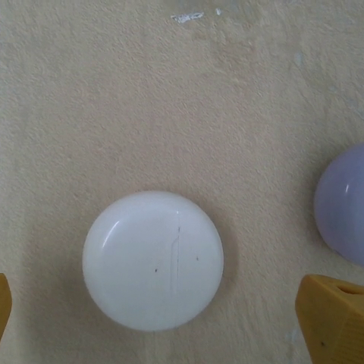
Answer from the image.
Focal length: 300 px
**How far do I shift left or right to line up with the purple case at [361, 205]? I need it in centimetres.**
Right: 7.4 centimetres.

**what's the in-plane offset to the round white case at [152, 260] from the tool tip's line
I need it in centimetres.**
Left: 0.0 centimetres, up: 0.4 centimetres.

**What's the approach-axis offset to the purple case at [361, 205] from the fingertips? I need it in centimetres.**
Roughly 2.2 centimetres.

